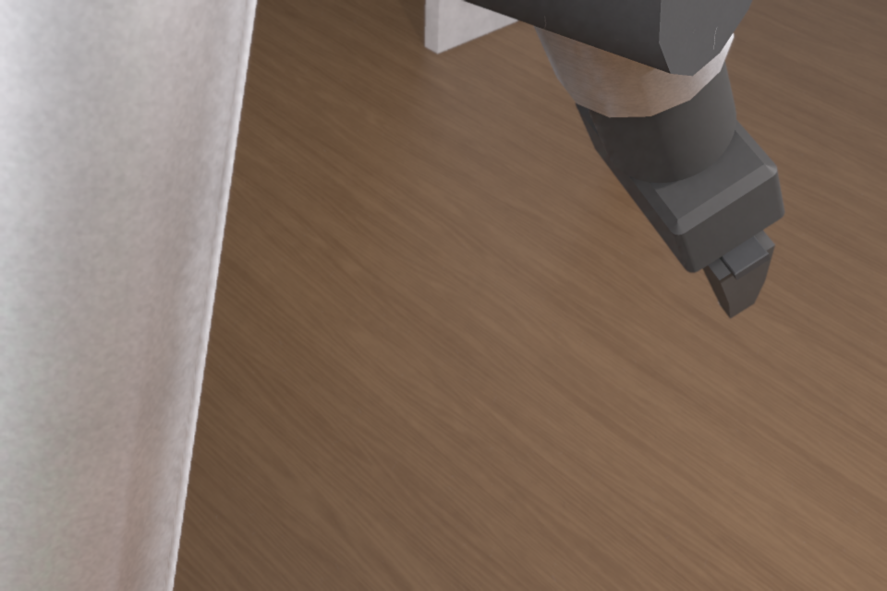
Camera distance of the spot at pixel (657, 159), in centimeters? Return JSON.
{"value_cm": 40.2}
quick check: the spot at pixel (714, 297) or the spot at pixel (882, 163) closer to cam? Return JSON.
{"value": "spot at pixel (714, 297)"}
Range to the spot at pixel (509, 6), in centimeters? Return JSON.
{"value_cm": 32.3}
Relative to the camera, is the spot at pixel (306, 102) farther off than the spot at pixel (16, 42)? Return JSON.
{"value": true}
